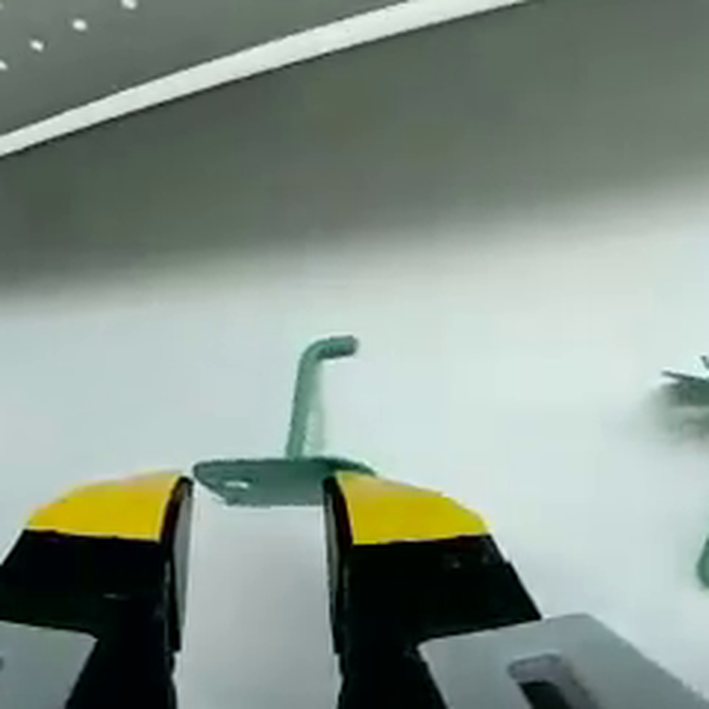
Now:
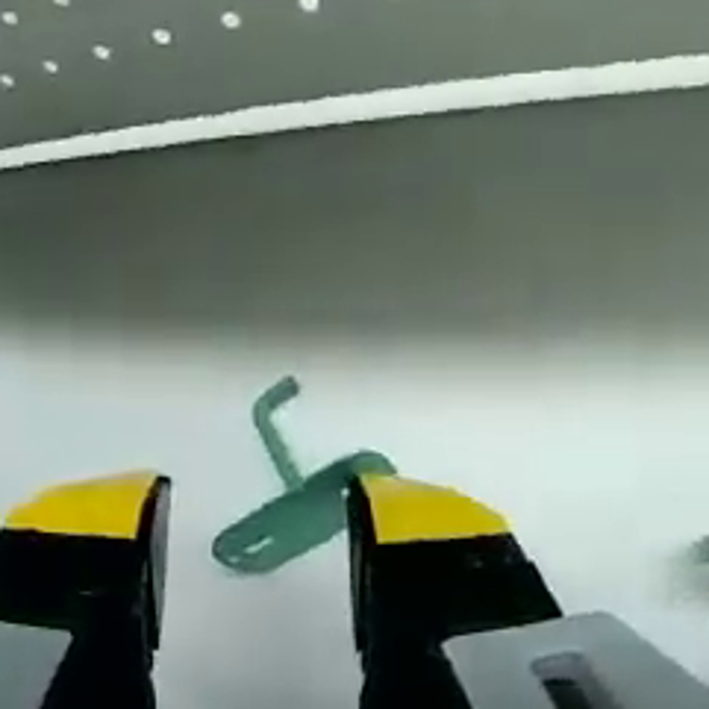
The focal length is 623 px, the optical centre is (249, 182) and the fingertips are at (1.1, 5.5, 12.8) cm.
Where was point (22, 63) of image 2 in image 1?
[11, 46]
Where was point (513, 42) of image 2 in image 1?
out of view
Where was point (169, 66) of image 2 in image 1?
[144, 27]
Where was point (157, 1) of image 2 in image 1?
out of view
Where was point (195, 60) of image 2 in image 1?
[167, 18]
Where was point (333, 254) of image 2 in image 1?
[324, 169]
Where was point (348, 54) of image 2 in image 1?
out of view
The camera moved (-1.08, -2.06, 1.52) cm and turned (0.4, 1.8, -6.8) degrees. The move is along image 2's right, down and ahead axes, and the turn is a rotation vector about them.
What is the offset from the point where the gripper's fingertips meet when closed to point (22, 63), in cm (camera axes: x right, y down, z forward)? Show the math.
Same point in image 1: (11, 46)
Lens distortion: too large to triangulate
Depth by eye ≈ 22.2 cm
Right of the camera ≈ -8.6 cm
Down from the camera ≈ -4.5 cm
Offset = (right, down, depth) − fingertips = (-8.6, -4.5, 22.2) − (1.1, 5.5, 12.8) = (-9.7, -10.0, 9.4) cm
Would the fingertips close on that exact spot? no
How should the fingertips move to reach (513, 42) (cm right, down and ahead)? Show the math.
Same point in image 1: out of view, so can't triangulate
Depth by eye ≈ 16.6 cm
Right of the camera ≈ 7.7 cm
Down from the camera ≈ -4.1 cm
Offset = (right, down, depth) − fingertips = (7.7, -4.1, 16.6) − (1.1, 5.5, 12.8) = (6.6, -9.6, 3.8) cm
Would the fingertips close on that exact spot? no
